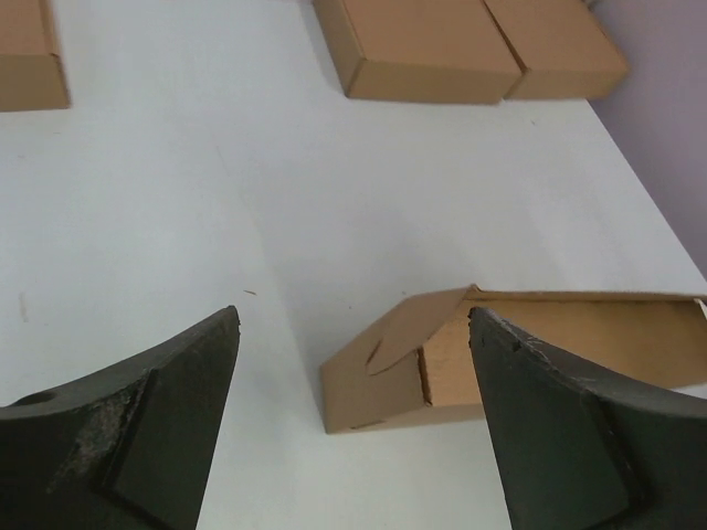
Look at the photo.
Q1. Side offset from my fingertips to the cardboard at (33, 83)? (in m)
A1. left: 0.289 metres

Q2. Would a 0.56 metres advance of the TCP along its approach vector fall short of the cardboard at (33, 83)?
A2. no

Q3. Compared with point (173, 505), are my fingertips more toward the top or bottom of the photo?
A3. top

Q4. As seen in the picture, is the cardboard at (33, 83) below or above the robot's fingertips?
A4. above

